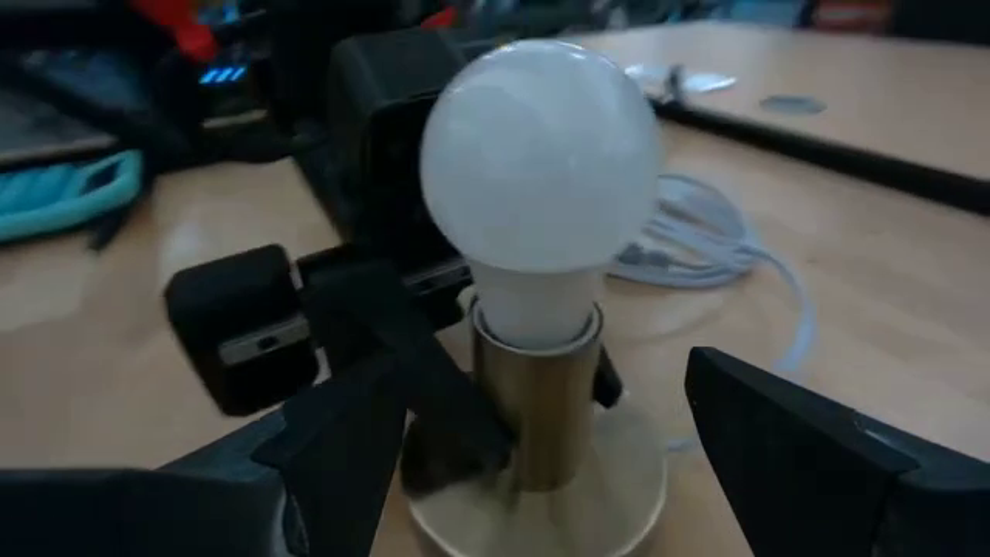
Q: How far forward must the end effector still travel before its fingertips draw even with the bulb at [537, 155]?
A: 1.0 cm
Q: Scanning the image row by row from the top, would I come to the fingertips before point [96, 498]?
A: yes
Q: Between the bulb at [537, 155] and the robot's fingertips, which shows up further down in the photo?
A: the robot's fingertips
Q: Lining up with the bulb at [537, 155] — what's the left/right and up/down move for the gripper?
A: left by 0.3 cm and up by 4.3 cm
